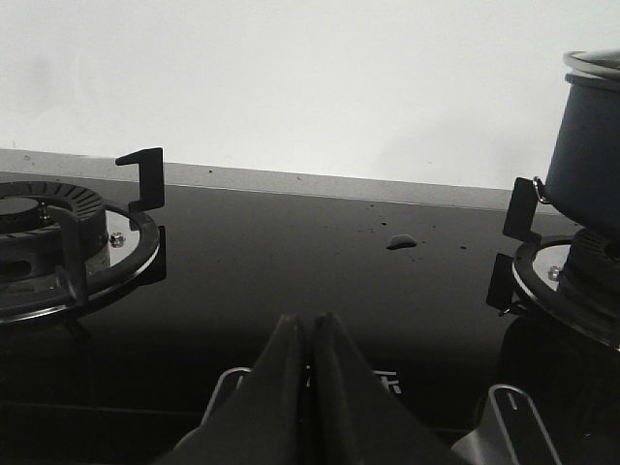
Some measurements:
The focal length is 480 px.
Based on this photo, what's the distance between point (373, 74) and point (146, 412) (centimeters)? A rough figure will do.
Just about 43 centimeters.
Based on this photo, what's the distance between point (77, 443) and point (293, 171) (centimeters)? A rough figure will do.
Just about 41 centimeters.
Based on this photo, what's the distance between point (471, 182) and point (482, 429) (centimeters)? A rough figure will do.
Just about 43 centimeters.
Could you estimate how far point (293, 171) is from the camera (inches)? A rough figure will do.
Roughly 23 inches from the viewpoint.
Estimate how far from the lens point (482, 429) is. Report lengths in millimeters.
Roughly 184 millimeters.
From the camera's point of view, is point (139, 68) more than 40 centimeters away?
yes
